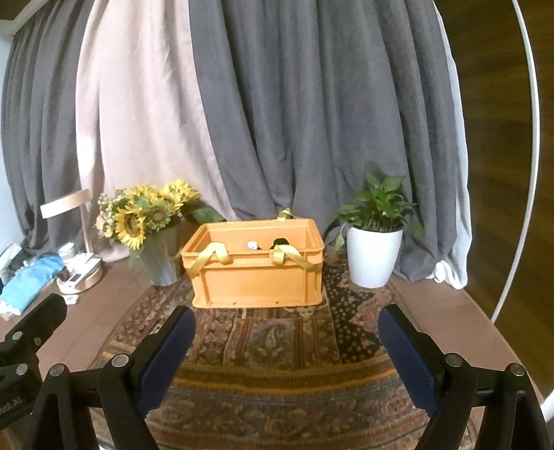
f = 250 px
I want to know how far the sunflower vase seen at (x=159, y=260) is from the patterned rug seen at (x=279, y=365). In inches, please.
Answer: approximately 15.9 inches
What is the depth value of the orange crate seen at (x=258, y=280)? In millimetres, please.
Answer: approximately 520 millimetres
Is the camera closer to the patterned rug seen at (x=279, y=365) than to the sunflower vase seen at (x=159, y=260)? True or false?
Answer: true
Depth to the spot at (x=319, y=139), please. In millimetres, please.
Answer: approximately 601 millimetres
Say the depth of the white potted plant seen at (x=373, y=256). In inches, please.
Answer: approximately 21.8 inches
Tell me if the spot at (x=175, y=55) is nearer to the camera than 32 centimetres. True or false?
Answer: false
